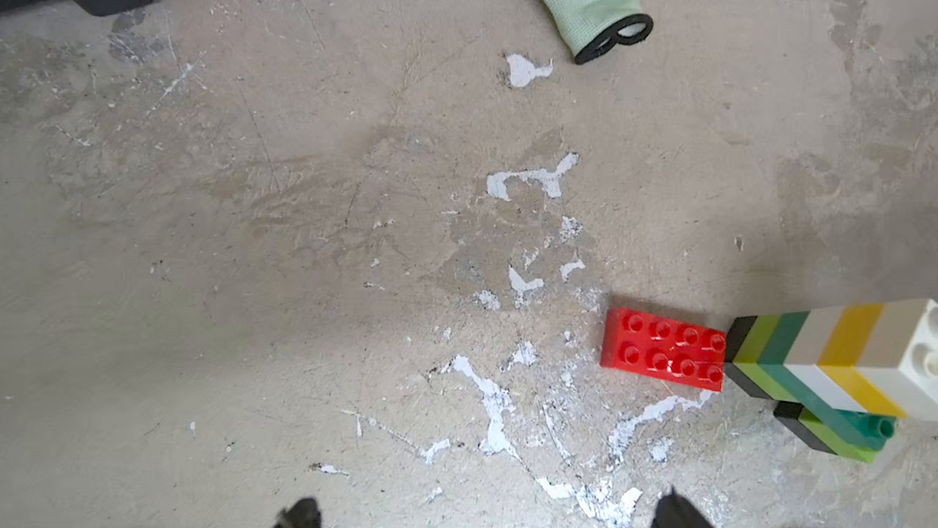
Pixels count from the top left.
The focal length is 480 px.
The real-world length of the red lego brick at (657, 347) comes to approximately 7 centimeters.
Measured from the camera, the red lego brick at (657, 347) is 26 centimeters away.
